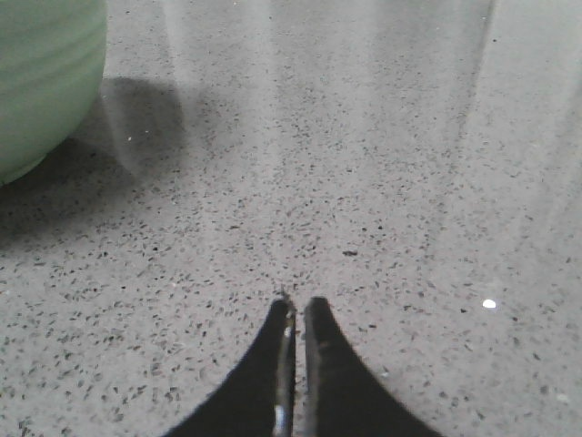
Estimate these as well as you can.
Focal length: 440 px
Q1. Need the left-right offset of the bowl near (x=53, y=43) wrt the fingertips.
A1. 3.8 inches left

Q2. How far does the hand need to go straight ahead to be even with the bowl?
A2. 3.8 inches

